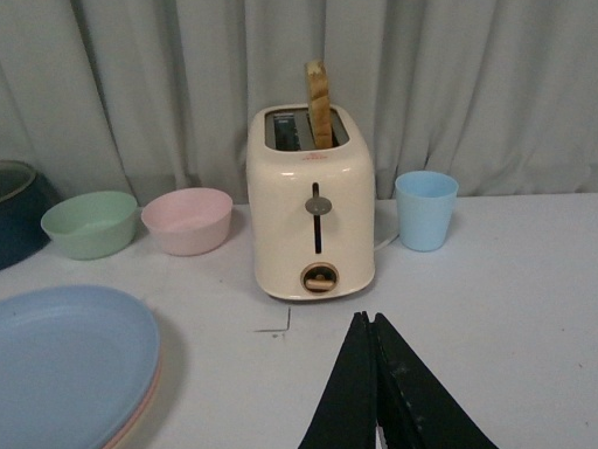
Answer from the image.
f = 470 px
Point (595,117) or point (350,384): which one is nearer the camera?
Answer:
Point (350,384)
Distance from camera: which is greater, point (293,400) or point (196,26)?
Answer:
Point (196,26)
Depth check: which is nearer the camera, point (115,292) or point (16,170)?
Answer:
Point (115,292)
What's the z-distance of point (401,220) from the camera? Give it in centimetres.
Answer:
59.5 cm
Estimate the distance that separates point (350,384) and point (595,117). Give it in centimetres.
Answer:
69.3 cm
